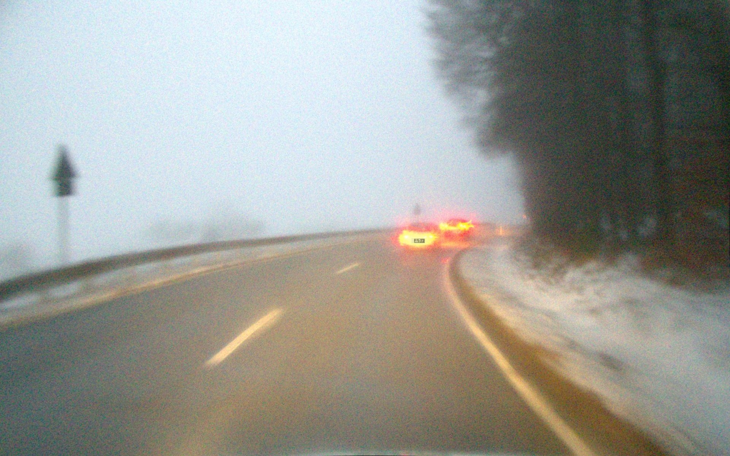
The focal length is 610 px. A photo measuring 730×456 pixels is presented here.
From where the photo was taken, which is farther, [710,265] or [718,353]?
[710,265]

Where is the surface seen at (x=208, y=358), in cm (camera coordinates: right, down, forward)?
(-180, 142, 682)

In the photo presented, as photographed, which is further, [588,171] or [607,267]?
[588,171]

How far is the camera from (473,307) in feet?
37.5

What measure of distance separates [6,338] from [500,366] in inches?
250

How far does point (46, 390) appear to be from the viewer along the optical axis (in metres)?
5.59

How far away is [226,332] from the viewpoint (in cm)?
834

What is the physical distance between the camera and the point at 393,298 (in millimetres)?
12287

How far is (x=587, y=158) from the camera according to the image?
2033cm

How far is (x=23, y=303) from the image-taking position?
1034cm

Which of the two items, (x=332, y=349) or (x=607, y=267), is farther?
(x=607, y=267)

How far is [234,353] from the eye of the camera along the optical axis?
7.18 metres

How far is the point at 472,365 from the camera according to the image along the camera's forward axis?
6866 millimetres

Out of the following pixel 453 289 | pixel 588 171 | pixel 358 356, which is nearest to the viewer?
pixel 358 356

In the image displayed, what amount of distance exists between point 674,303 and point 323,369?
23.6 ft

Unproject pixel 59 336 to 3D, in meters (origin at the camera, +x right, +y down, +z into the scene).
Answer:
(-3.99, 1.36, 7.86)

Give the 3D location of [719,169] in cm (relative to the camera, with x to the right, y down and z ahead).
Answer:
(655, -99, 1156)

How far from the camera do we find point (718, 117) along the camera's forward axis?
38.1 ft

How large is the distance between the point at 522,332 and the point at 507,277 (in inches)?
435

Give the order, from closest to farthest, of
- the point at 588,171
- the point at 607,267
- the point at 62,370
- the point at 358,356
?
the point at 62,370 → the point at 358,356 → the point at 607,267 → the point at 588,171

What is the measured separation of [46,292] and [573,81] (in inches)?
789

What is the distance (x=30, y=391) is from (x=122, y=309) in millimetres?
4925

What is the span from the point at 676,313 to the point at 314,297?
6560mm
